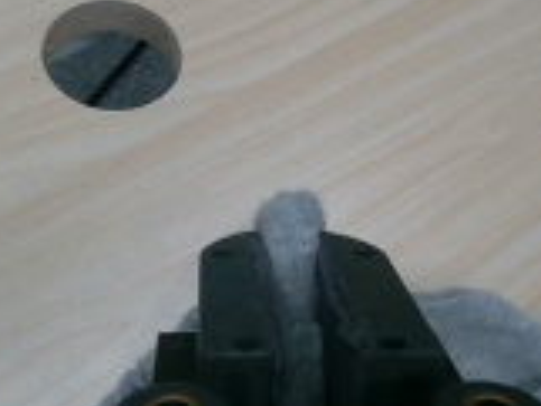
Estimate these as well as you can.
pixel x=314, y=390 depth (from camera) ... 102 mm.
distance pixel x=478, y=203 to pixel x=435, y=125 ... 35 mm.
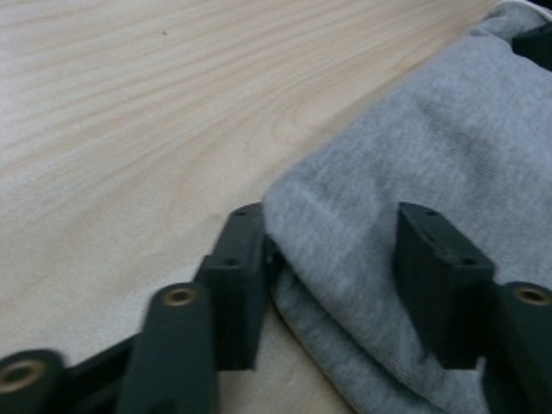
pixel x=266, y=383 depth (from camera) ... 98 mm.
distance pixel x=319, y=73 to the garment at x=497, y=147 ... 86 mm.
